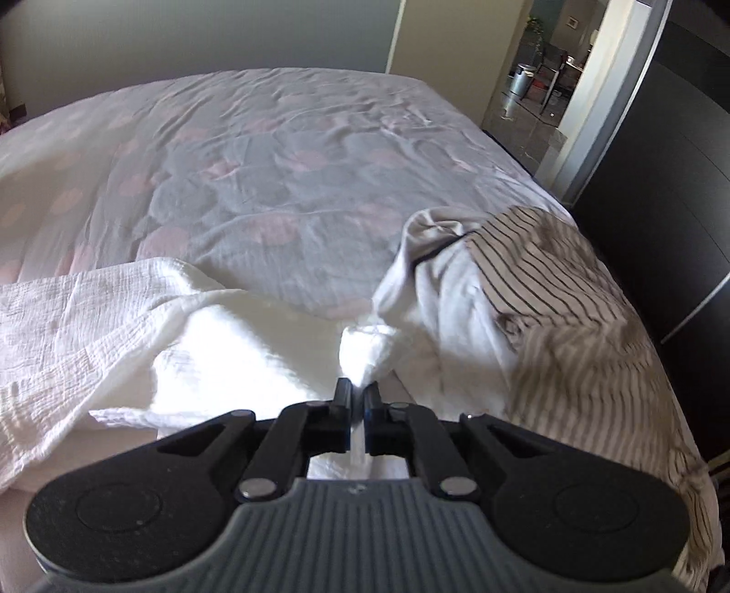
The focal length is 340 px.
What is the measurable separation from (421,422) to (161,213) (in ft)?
1.607

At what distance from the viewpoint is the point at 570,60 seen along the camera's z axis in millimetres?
2414

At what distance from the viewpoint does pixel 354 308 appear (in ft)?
1.266

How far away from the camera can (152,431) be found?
26.3 cm

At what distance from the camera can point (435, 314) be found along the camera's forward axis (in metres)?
0.356

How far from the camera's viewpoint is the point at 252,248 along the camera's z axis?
0.414 m

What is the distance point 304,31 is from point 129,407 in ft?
5.996

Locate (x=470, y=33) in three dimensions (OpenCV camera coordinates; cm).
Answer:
(62.6, -153.3, 137.8)

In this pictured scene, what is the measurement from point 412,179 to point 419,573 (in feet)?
1.946

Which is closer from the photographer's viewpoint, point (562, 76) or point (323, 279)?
point (323, 279)

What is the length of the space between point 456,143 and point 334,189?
378 millimetres

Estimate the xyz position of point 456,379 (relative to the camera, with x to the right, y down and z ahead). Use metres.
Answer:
(0.090, 0.066, 0.301)

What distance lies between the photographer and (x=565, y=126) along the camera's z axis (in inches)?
89.34

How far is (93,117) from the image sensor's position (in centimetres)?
61.9

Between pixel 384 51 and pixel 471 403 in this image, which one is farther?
pixel 384 51

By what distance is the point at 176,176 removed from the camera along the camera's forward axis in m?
0.485

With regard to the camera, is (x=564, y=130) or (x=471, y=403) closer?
(x=471, y=403)

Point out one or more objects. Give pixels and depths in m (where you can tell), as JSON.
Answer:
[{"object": "pale garment", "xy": [438, 292], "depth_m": 0.372}, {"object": "dark wardrobe", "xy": [662, 183]}, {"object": "striped shirt", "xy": [570, 310], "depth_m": 0.247}, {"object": "dotted bedsheet", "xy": [274, 160], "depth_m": 0.538}, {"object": "white garment", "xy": [228, 329]}]
